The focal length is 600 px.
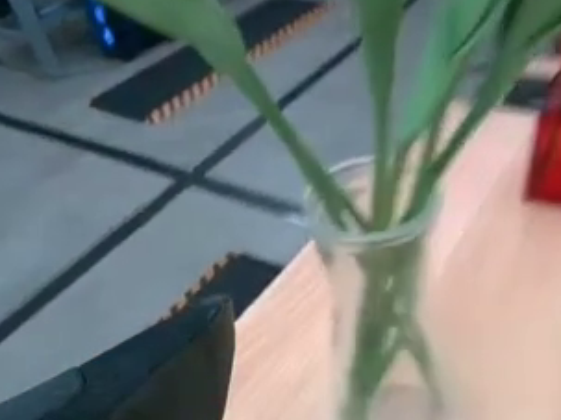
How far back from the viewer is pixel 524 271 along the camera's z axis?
343 millimetres

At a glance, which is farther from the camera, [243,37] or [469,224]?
[243,37]

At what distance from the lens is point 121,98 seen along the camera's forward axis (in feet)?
9.307

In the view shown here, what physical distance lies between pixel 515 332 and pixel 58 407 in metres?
0.290

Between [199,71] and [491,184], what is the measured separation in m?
2.651

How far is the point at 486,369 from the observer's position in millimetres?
296

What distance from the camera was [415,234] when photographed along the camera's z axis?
0.220 meters

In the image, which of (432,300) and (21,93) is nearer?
(432,300)

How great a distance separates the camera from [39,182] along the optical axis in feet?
7.926

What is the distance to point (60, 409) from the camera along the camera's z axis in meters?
0.067

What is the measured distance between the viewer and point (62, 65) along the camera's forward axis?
10.700 ft

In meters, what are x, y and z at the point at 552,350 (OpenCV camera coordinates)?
(0.142, 0.074, 0.297)

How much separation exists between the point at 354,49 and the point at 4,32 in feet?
6.006

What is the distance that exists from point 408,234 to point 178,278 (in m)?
1.665

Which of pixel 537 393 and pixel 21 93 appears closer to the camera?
pixel 537 393

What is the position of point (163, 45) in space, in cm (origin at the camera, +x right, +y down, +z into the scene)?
(-59.6, -86.3, 324.9)

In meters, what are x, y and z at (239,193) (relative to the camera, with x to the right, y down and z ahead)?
(-0.132, -0.057, 2.109)

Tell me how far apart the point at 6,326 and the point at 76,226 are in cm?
43.1

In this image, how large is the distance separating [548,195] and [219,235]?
5.302 feet

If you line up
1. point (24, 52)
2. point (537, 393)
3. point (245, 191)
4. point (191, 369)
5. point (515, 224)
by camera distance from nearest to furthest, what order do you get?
1. point (191, 369)
2. point (537, 393)
3. point (515, 224)
4. point (245, 191)
5. point (24, 52)

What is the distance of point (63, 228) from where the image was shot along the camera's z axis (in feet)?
7.044

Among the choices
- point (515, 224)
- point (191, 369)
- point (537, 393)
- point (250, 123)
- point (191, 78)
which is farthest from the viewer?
point (191, 78)

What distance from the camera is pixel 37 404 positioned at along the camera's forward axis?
0.069m
